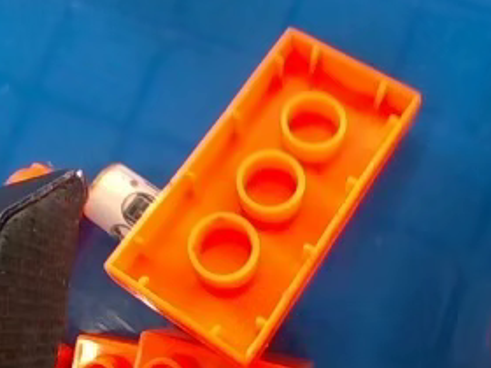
- The orange brick near <265, 193>: how wide (centimetres)? Just the number.
= 3.1
- How long does the orange brick near <265, 193> measure from end to end (centimetres)? Just the number.
= 6.0
- Report the depth value at the orange brick near <265, 193>. (in centimetres) Just the number.
= 13.3
